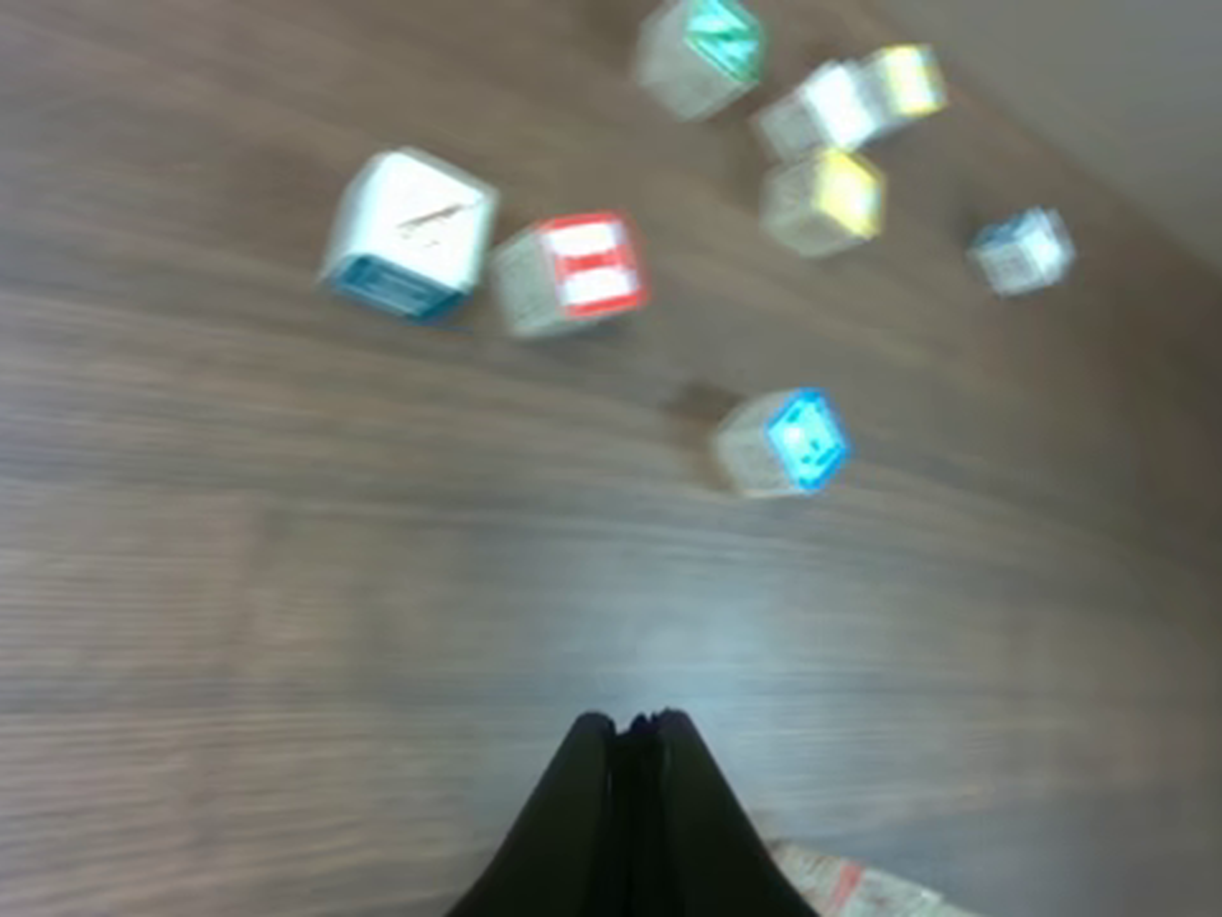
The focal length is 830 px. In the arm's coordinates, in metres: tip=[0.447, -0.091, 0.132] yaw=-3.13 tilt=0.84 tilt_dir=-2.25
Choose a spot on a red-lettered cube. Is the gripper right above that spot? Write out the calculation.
Red-lettered cube: pixel (571, 284)
Spot straight below the gripper: (302, 659)
Gap right in the picture ≈ 0.062 m
Gap up in the picture ≈ 0.108 m
Picture right, in the arm's axes = (cos(yaw), sin(yaw)) = (cos(-3.13), sin(-3.13)) = (-1.000, -0.012)
Picture up, in the arm's axes = (-sin(yaw), cos(yaw)) = (0.012, -1.000)
Move = gap right × picture right + gap up × picture up = 0.062 × (-1.000, -0.012) + 0.108 × (0.012, -1.000) = (-0.061, -0.109) m
Target = tip + move = (0.447, -0.091) + (-0.061, -0.109) = (0.386, -0.200) m
Distance to move = √((-0.061)² + (-0.109)²) = 0.125 m
Lined up (within 0.02 m)? 0.125 ≥ 0.02, so no
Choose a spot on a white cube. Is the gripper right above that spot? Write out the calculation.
White cube: pixel (400, 266)
Spot straight below the gripper: (302, 659)
Gap right in the picture ≈ 0.010 m
Gap up in the picture ≈ 0.100 m
Picture right, in the arm's axes = (cos(yaw), sin(yaw)) = (cos(-3.13), sin(-3.13)) = (-1.000, -0.012)
Picture up, in the arm's axes = (-sin(yaw), cos(yaw)) = (0.012, -1.000)
Move = gap right × picture right + gap up × picture up = 0.010 × (-1.000, -0.012) + 0.100 × (0.012, -1.000) = (-0.009, -0.100) m
Target = tip + move = (0.447, -0.091) + (-0.009, -0.100) = (0.438, -0.191) m
Distance to move = √((-0.009)² + (-0.100)²) = 0.100 m
Lined up (within 0.02 m)? 0.100 ≥ 0.02, so no
